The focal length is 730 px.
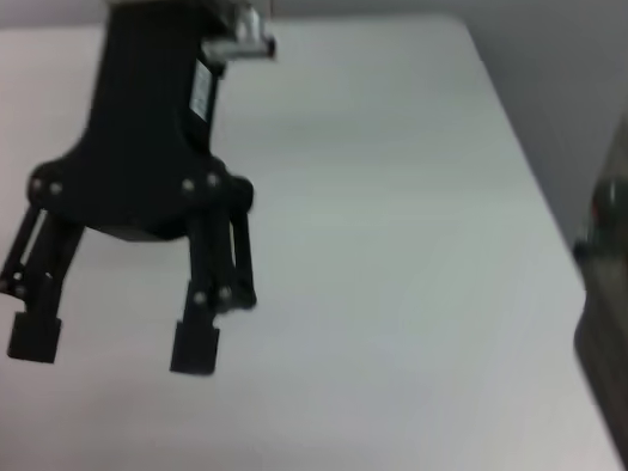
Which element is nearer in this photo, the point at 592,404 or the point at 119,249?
the point at 592,404

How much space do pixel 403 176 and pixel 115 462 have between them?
0.961 feet

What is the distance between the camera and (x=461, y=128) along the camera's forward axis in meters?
0.600

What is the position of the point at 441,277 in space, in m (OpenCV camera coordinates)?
(0.083, 0.028, 0.477)

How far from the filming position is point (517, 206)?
1.740 ft

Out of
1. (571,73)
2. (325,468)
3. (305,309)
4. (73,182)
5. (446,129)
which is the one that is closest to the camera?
(73,182)

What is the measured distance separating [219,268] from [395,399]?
0.185 m

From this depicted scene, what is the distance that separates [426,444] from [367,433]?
0.031 meters

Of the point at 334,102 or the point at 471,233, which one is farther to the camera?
the point at 334,102

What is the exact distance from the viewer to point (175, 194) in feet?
0.852

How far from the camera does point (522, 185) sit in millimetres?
549

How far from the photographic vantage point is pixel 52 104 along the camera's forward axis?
62.1cm

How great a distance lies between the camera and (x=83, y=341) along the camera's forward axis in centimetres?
43.8

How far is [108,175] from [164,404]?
18.4 centimetres

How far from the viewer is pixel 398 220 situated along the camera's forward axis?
518 mm

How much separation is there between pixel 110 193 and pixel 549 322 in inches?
11.63

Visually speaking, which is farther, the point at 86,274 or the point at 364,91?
the point at 364,91

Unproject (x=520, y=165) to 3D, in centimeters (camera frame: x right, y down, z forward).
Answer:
(16.0, -5.4, 56.8)

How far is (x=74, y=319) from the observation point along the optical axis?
1.478ft

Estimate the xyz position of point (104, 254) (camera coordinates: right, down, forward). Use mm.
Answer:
(-142, 13, 492)

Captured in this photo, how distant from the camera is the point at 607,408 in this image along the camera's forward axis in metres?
1.271

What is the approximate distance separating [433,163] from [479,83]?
12.6 cm

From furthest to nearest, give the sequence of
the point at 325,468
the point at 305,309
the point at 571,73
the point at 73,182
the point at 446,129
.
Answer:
the point at 571,73, the point at 446,129, the point at 305,309, the point at 325,468, the point at 73,182
